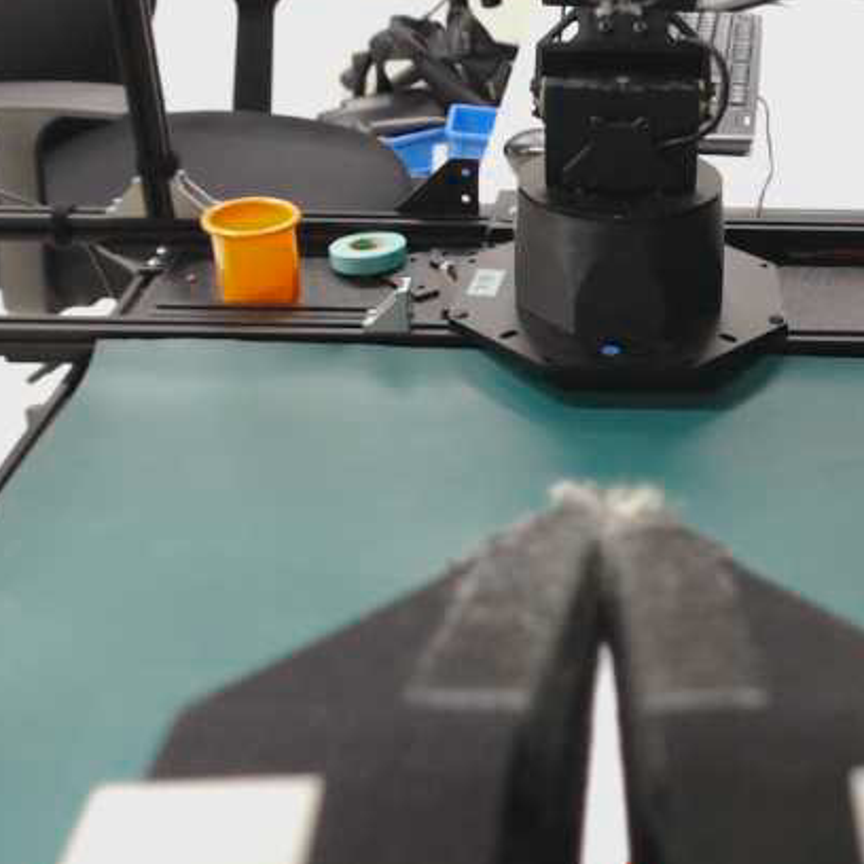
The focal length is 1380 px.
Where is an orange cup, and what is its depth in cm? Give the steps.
Position in the image: (253, 250)
Endpoints: (212, 252), (299, 252)
Size in the image = 299 - 212 = 87 px
True size: about 5.4 cm
Distance = focal length * true size / size in the image = 1380 * 5.4 / 87 = 85.7 cm
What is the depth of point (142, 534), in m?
0.669
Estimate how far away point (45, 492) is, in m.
0.699
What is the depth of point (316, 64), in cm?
262.5
